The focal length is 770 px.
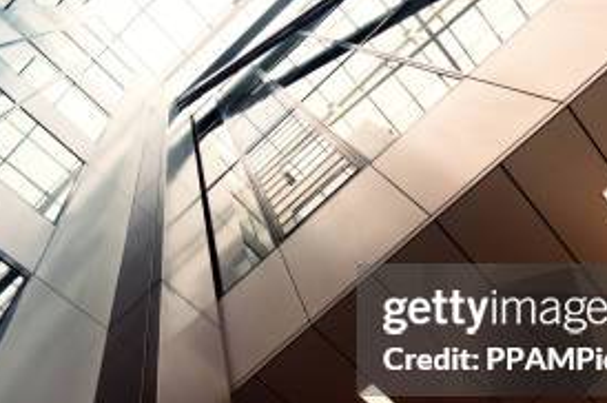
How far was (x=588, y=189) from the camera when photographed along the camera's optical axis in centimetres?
638

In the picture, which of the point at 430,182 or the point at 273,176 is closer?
the point at 430,182

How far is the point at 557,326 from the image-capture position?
7.18 meters

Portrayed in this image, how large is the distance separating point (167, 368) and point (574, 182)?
11.5 feet

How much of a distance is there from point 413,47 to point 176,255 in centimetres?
491

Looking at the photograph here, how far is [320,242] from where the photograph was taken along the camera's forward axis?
7.50 m

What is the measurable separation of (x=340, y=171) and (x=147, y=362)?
14.2 feet

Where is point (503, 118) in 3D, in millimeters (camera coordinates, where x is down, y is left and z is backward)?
(-676, -1604, -6401)

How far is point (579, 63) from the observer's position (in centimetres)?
612

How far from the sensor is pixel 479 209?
6359 mm

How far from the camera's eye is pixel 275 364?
6.94 metres

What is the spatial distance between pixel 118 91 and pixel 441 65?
12804 mm

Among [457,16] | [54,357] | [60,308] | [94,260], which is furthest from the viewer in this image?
[457,16]

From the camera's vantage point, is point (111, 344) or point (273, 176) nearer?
point (111, 344)

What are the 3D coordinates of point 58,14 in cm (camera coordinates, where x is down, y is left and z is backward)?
(-327, 429, -1310)

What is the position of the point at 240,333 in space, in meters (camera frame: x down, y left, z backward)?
(1.26, 0.62, -7.42)

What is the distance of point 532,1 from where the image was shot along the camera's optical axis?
8.15 m

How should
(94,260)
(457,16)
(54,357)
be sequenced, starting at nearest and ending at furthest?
1. (54,357)
2. (94,260)
3. (457,16)

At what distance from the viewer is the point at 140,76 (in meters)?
25.9

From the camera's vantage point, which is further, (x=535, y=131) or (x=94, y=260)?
(x=94, y=260)

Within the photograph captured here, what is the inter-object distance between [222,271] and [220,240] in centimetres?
96

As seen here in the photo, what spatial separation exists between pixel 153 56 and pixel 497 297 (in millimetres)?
24084

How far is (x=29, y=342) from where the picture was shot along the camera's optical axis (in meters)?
5.88
